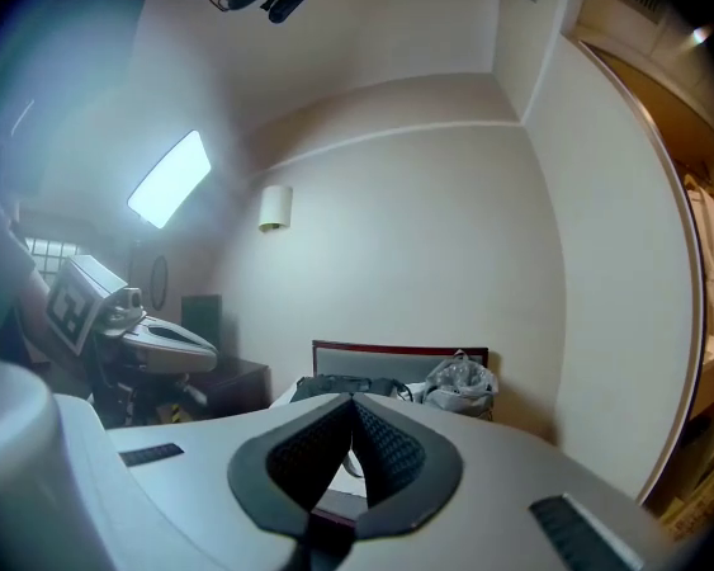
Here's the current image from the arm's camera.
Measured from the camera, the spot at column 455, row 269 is 87 cm away.
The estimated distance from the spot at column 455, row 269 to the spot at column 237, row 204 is 172 cm.
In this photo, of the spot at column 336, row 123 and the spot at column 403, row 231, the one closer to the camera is the spot at column 403, row 231.
